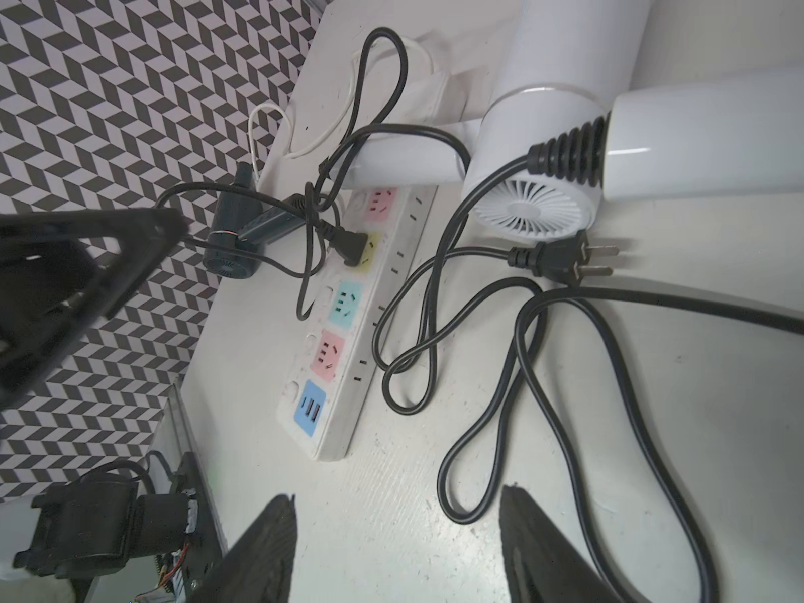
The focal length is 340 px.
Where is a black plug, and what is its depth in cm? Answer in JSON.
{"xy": [557, 260], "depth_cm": 17.1}
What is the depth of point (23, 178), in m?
0.471
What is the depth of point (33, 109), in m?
0.459
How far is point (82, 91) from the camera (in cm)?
48.2
